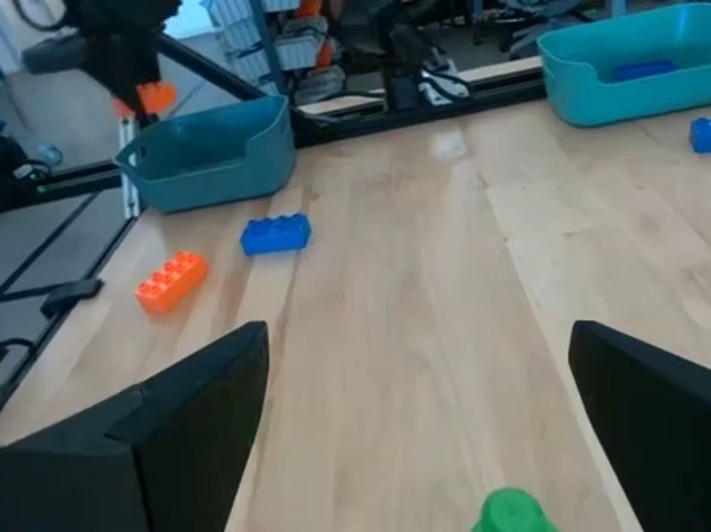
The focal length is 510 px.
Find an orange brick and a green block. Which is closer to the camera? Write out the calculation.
Orange brick: pixel (170, 283), depth: about 44.1 cm
Green block: pixel (512, 509), depth: about 20.9 cm
Compare the depths: 20.9 < 44.1
Closer: green block
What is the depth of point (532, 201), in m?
0.458
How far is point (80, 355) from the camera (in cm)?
41.5
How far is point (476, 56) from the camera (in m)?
3.359
